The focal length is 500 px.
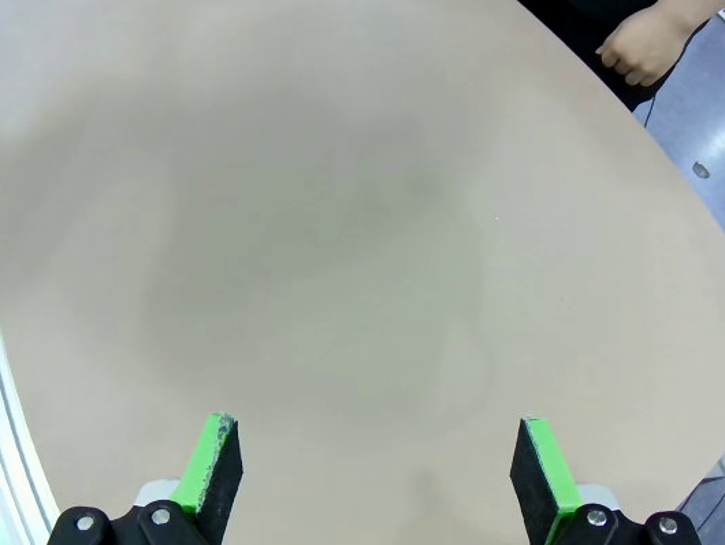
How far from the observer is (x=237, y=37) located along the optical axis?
1.441ft

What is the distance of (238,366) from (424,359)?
123 millimetres

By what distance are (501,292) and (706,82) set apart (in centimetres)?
224.9

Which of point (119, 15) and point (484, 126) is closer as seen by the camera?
point (484, 126)

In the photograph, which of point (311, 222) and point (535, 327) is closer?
point (535, 327)

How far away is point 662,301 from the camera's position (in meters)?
0.352

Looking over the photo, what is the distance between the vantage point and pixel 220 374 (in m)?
0.312

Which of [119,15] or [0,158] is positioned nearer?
[0,158]

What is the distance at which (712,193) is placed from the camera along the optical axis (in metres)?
1.520

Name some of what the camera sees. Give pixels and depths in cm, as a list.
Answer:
- bare table [333, 223]: 36.1 cm

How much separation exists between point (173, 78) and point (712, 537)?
5.465 feet

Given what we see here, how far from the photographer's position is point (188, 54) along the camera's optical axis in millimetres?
428

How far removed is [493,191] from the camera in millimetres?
381

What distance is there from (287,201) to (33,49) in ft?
1.261

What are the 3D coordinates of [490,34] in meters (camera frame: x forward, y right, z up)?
(0.462, 0.132, 0.247)

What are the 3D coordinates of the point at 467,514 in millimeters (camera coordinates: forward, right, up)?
(284, 67, -153)

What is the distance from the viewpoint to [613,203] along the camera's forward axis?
0.386m

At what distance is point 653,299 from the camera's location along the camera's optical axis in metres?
0.352
